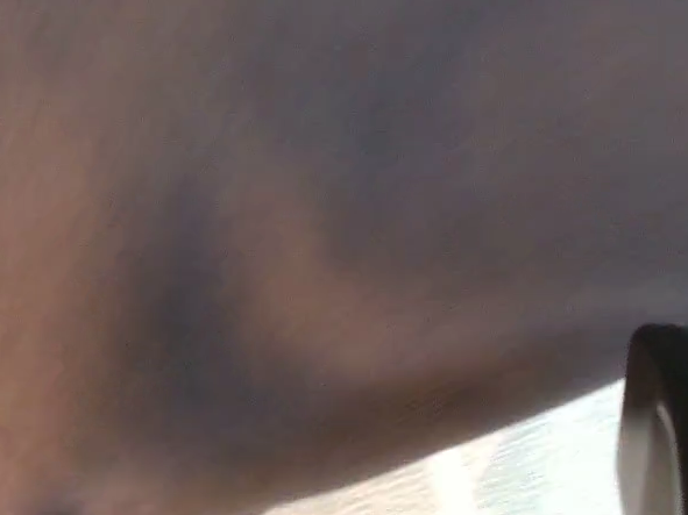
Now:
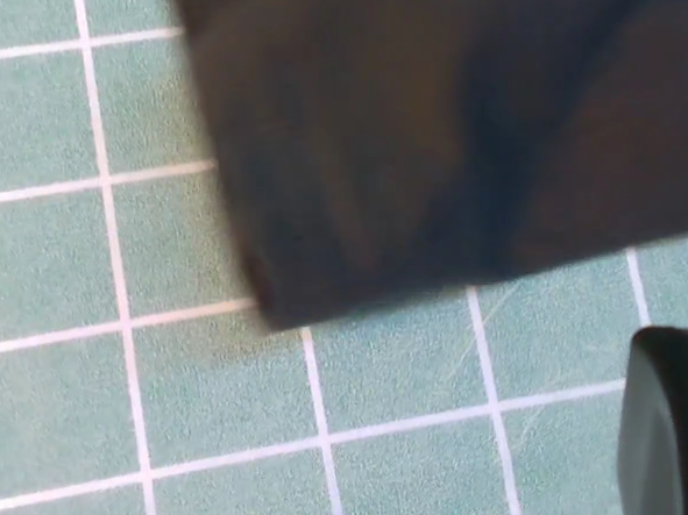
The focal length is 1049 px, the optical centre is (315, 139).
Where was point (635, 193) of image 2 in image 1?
[661, 257]
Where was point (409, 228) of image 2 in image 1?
[295, 374]
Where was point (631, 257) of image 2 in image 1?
hidden
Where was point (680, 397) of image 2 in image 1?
on the gripper
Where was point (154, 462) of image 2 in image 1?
out of view
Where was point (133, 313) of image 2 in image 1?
out of view
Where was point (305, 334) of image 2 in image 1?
out of view
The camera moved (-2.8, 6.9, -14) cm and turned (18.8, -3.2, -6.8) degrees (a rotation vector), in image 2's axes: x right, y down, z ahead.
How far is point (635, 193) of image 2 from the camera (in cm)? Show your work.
Match in image 1: (661, 257)
Lens distortion: small
With the camera's turn undone = (661, 257) rotated by (-18.8, 3.2, 6.8) degrees = (728, 691)
Shift in y = 691 - 193 = 498 px
Pixels from centre = 691 - 139 = 552 px
Depth = (focal length · move down - pixels from centre · move ahead) / shift = (1049 · 6.9 - 552 · (-14)) / 498 = (7238.1 - (-7728)) / 498 = 14966.1 / 498 = 30.1 cm
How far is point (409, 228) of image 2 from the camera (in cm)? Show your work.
Match in image 1: (295, 374)
Lens distortion: small
With the camera's turn undone = (295, 374) rotated by (-18.8, 3.2, 6.8) degrees = (301, 778)
Shift in y = 778 - 228 = 550 px
Pixels from centre = 778 - 139 = 639 px
Depth = (focal length · move down - pixels from centre · move ahead) / shift = (1049 · 6.9 - 639 · (-14)) / 550 = (7238.1 - (-8946)) / 550 = 16184.1 / 550 = 29.4 cm
